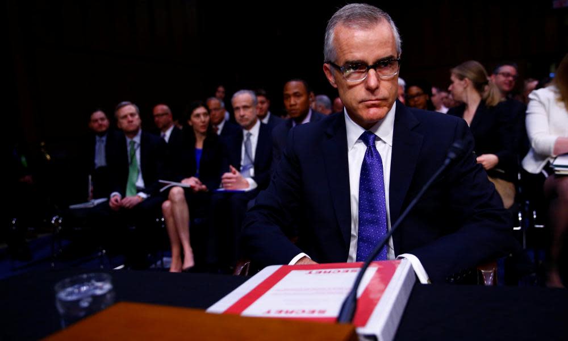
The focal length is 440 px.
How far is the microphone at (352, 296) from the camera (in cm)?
73.8
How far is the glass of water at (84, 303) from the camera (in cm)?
74.6
